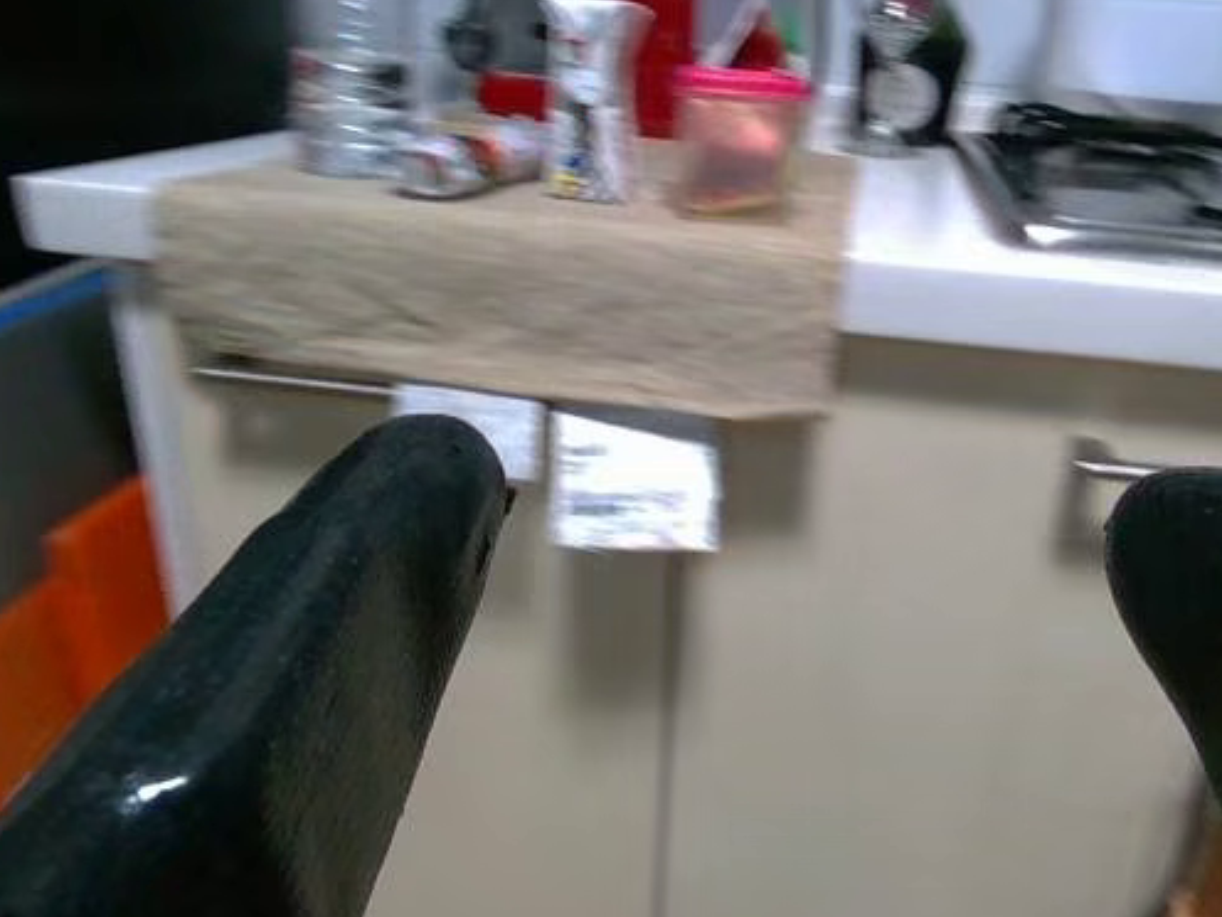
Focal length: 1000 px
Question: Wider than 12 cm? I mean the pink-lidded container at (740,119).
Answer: no

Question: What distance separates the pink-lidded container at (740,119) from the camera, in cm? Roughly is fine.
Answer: roughly 45 cm

